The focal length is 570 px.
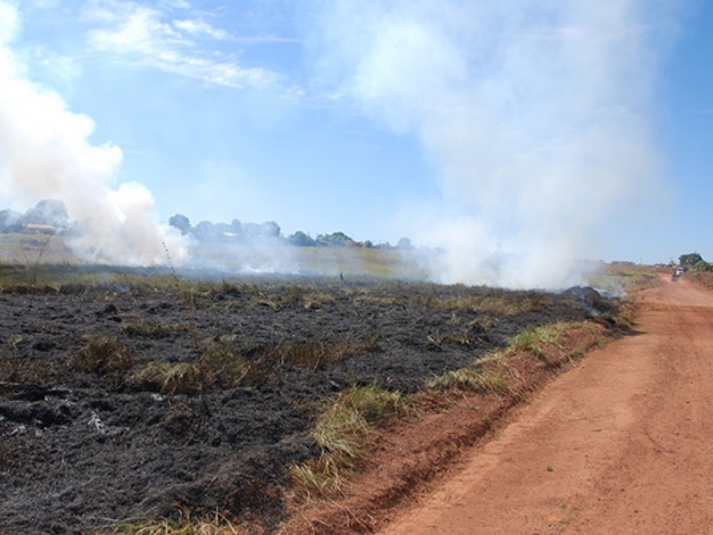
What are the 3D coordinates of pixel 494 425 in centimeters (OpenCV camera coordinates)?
(206, 235, 853)

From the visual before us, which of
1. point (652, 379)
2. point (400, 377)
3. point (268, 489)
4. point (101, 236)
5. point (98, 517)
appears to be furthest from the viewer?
point (101, 236)

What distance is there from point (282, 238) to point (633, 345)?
170 ft

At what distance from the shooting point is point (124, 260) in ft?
138

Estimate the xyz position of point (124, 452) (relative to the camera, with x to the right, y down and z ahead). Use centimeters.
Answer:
(-230, 183, 565)

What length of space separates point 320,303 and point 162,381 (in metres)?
12.2

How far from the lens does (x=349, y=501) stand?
5535 millimetres

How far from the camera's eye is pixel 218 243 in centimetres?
5801

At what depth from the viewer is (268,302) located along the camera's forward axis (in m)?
18.9

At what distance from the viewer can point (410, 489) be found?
6.17 metres

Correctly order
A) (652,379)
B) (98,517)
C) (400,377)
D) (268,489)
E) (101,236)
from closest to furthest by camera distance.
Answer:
1. (98,517)
2. (268,489)
3. (400,377)
4. (652,379)
5. (101,236)

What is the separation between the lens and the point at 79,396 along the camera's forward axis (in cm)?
693

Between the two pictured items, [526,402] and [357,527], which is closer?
[357,527]

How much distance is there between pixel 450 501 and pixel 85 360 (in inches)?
218

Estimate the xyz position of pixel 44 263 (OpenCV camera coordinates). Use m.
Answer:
(-17.40, -0.22, 31.79)

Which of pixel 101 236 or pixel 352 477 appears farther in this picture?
pixel 101 236

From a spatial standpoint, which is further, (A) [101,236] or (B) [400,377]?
(A) [101,236]

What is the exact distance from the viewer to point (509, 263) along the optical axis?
155 feet

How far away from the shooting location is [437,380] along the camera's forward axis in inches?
373

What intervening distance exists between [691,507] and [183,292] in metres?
16.1

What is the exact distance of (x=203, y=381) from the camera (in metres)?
7.86

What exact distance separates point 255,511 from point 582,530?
2965mm

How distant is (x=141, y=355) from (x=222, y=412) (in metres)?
3.13
